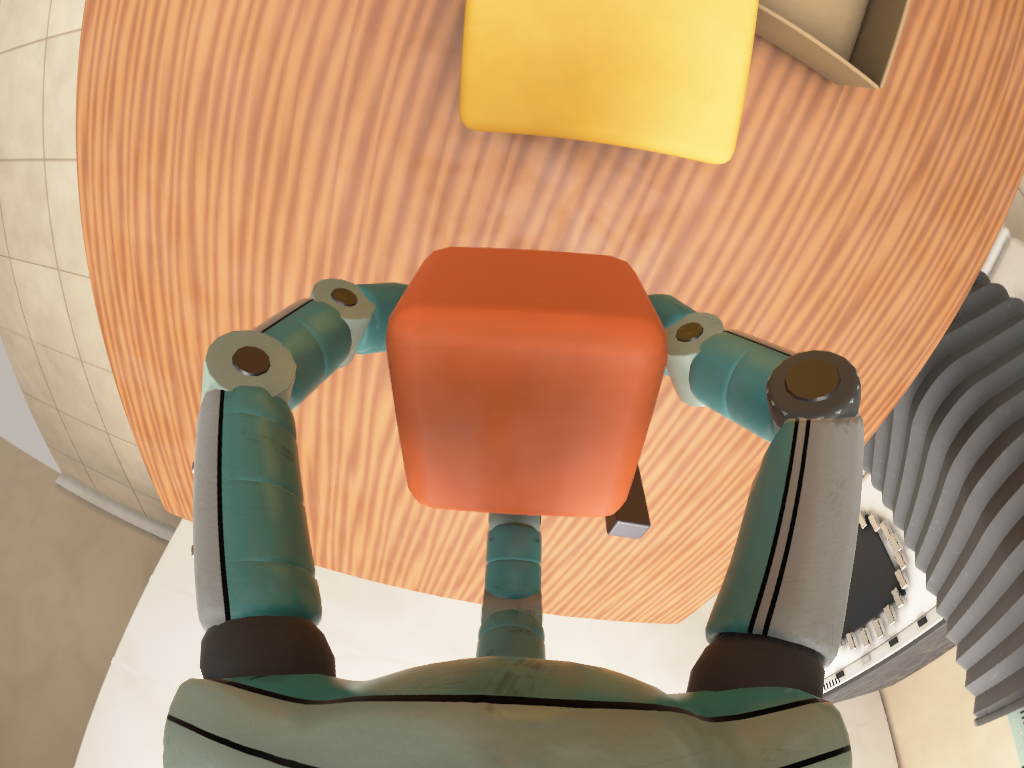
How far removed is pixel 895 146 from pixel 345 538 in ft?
2.097

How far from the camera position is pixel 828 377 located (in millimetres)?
65

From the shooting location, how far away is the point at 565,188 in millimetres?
252

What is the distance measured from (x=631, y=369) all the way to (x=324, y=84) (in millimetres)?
256

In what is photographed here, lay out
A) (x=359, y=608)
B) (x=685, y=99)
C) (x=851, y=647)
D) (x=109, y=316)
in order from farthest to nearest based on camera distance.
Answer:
(x=359, y=608) → (x=851, y=647) → (x=109, y=316) → (x=685, y=99)

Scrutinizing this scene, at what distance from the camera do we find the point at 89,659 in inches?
50.36

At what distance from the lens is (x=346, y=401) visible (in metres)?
0.357

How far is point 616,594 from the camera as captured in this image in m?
0.533

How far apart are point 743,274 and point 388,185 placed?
0.788 ft

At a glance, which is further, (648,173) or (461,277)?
(648,173)

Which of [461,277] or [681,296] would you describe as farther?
[681,296]

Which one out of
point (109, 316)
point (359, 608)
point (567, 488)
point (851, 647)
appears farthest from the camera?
point (359, 608)

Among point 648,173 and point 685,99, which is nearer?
point 685,99

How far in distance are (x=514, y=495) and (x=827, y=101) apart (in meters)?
0.300

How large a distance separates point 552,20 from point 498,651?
197mm

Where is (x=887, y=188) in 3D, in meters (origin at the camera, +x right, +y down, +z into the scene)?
(0.268, -0.139, 0.223)

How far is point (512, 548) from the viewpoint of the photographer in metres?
0.132

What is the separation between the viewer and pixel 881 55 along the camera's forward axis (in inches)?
5.65

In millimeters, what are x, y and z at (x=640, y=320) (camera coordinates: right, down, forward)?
(25, -13, 87)

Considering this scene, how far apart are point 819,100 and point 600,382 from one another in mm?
273

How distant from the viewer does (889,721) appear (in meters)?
1.434

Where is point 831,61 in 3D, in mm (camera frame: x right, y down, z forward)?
(171, -173, 155)

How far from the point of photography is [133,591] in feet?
5.544
